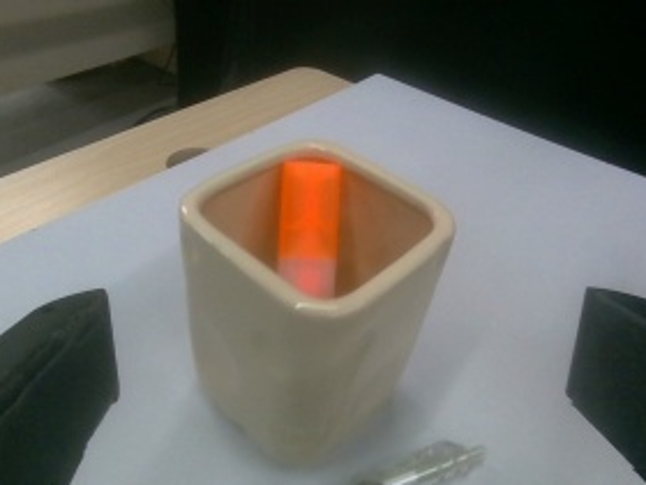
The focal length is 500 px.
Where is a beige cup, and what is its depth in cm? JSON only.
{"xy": [301, 356], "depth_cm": 16.0}
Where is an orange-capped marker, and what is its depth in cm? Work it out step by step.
Pixel: (312, 176)
Endpoints: (281, 227), (338, 229)
Size in pixels = sqrt((338 - 281)**2 + (229 - 227)**2) = 57 px
True size ~ 2.4 cm
Distance from the camera = focal length * true size / size in pixels = 500 * 2.4 / 57 = 21.1 cm
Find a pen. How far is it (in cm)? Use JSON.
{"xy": [444, 460], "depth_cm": 22.6}
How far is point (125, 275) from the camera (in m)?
0.296
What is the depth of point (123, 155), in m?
0.431
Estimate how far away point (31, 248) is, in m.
0.306
